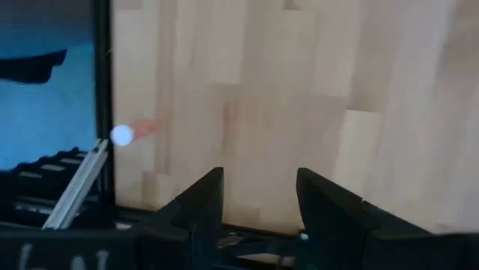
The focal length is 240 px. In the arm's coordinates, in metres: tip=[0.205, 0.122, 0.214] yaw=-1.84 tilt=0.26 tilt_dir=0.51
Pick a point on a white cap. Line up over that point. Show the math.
White cap: pixel (122, 134)
Going straight down, the gripper lands at: (279, 117)
Gap right in the picture ≈ -0.191 m
Gap up in the picture ≈ -0.018 m
Picture right, in the arm's axes = (cos(yaw), sin(yaw)) = (cos(-1.84), sin(-1.84)) = (-0.266, -0.964)
Picture up, in the arm's axes = (-sin(yaw), cos(yaw)) = (0.964, -0.266)
Move = gap right * picture right + gap up * picture up = -0.191 * (-0.266, -0.964) + (-0.018) * (0.964, -0.266) = (0.033, 0.189) m
Goal = tip + move = (0.205, 0.122) + (0.033, 0.189) = (0.238, 0.311) m
Distance to move = sqrt(0.033^2 + 0.189^2) = 0.192 m
Lined up to begin with (within 0.02 m)? 0.192 >= 0.02, so no
